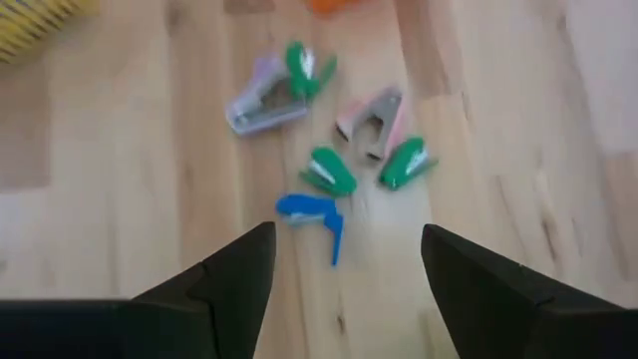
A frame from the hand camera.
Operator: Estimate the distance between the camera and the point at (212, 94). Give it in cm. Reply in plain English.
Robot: 23.7 cm, roughly.
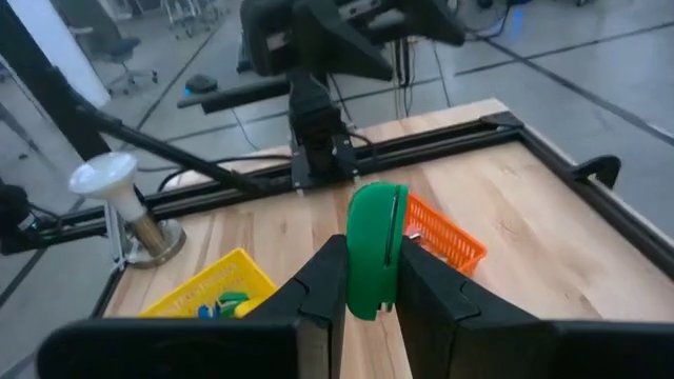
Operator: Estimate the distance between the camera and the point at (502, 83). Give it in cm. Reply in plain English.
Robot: 270.3 cm, roughly.
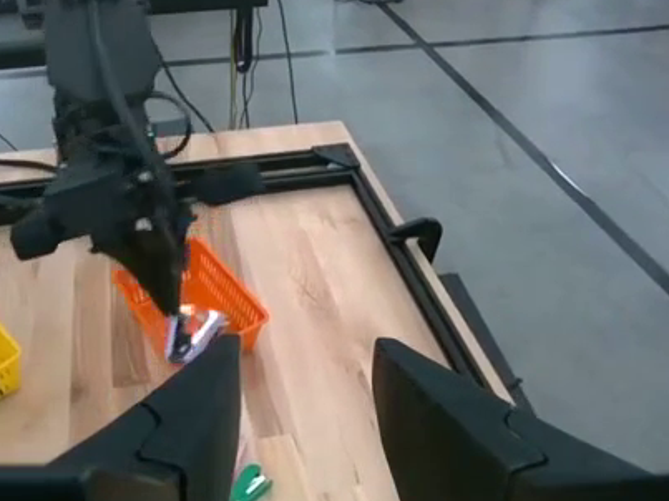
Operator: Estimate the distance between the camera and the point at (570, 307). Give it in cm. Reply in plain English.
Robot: 190.9 cm, roughly.
